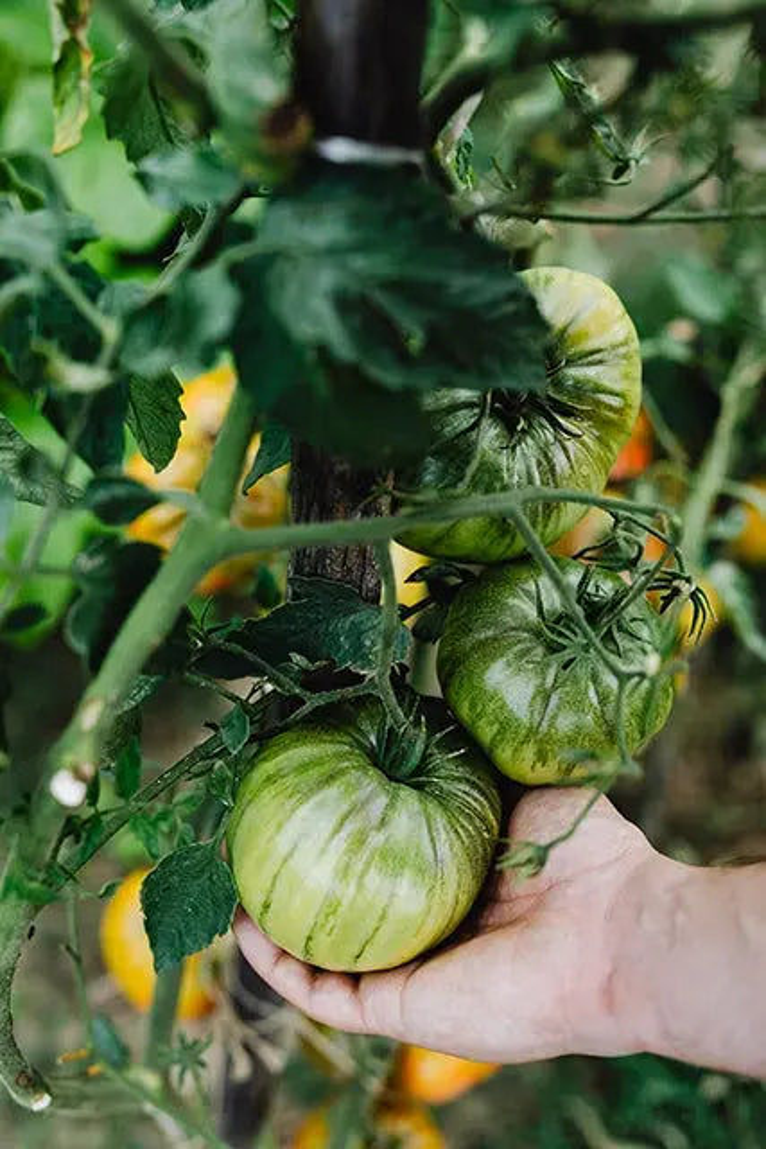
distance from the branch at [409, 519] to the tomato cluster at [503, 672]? 11 cm
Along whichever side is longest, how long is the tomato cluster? 23 cm
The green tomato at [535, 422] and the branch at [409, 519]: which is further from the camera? the green tomato
